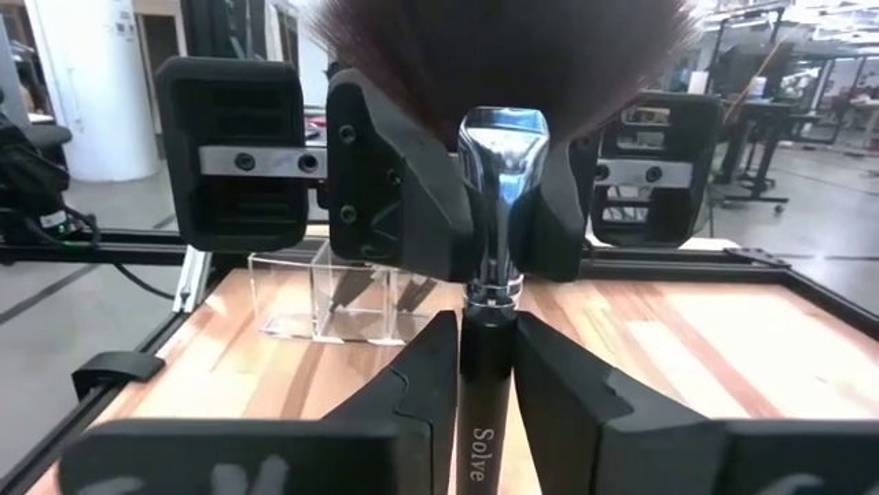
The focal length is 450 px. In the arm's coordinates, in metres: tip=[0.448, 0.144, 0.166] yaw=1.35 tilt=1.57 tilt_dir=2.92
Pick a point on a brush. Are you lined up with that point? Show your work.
Brush: at (508, 73)
Where the gripper would land if lowered vertically: (484, 326)
Error right in the image: about -0.001 m
Error up in the image: about 0.008 m
Image right, in the arm's axes = (cos(yaw), sin(yaw)) = (cos(1.35), sin(1.35)) = (0.219, 0.976)
Image up, in the arm's axes = (-sin(yaw), cos(yaw)) = (-0.976, 0.219)
Move = error right * image right + error up * image up = -0.001 * (0.219, 0.976) + 0.008 * (-0.976, 0.219) = (-0.008, 0.001) m
New position = tip + move = (0.448, 0.144) + (-0.008, 0.001) = (0.440, 0.145) m
Distance to move = sqrt((-0.008)^2 + 0.001^2) = 0.008 m
Lined up (within 0.02 m)? 0.008 < 0.02, so yes
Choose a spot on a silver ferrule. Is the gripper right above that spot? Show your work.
Silver ferrule: at (504, 132)
Where the gripper would land if lowered vertically: (484, 326)
Error right in the image: about -0.002 m
Error up in the image: about 0.000 m
Image right, in the arm's axes = (cos(yaw), sin(yaw)) = (cos(1.35), sin(1.35)) = (0.219, 0.976)
Image up, in the arm's axes = (-sin(yaw), cos(yaw)) = (-0.976, 0.219)
Move = error right * image right + error up * image up = -0.002 * (0.219, 0.976) + 0.000 * (-0.976, 0.219) = (0.000, -0.002) m
New position = tip + move = (0.448, 0.144) + (0.000, -0.002) = (0.448, 0.142) m
Distance to move = sqrt(0.000^2 + (-0.002)^2) = 0.002 m
Lined up (within 0.02 m)? 0.002 < 0.02, so yes
